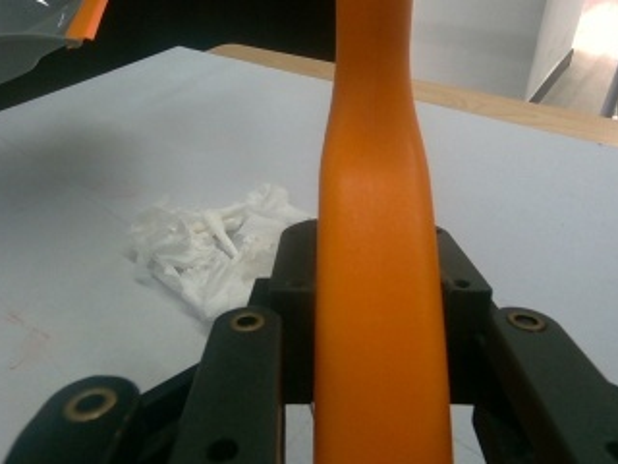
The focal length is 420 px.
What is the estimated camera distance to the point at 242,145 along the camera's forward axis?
0.402 m

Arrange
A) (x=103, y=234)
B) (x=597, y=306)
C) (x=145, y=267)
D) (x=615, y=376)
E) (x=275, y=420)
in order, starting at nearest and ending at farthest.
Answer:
1. (x=275, y=420)
2. (x=615, y=376)
3. (x=597, y=306)
4. (x=145, y=267)
5. (x=103, y=234)

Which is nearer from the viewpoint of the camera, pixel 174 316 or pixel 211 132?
pixel 174 316

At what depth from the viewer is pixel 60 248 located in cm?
30.8

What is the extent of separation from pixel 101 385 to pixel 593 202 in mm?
335

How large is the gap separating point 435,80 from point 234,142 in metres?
1.620

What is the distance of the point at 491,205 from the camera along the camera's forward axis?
302mm

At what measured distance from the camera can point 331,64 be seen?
61.0 centimetres

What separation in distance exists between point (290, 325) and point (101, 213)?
30.6 centimetres

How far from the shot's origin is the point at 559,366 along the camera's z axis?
2.34 inches

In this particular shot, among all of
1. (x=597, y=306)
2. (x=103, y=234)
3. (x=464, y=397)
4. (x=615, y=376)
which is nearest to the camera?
(x=464, y=397)

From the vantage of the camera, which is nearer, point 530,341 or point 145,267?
point 530,341

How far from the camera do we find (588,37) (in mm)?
2247

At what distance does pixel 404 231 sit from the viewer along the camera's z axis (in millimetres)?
78

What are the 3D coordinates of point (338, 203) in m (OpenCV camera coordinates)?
(0.006, -0.005, 0.082)

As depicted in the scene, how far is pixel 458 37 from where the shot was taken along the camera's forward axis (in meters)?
1.640

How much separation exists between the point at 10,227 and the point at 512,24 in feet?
5.652

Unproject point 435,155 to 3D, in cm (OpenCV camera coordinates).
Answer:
(11.0, -6.6, 36.0)

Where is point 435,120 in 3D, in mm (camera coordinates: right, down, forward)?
(125, -110, 409)

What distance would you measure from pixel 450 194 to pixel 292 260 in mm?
256

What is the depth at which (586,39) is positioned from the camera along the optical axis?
2.239 metres

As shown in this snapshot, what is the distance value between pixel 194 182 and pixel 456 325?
1.033 ft
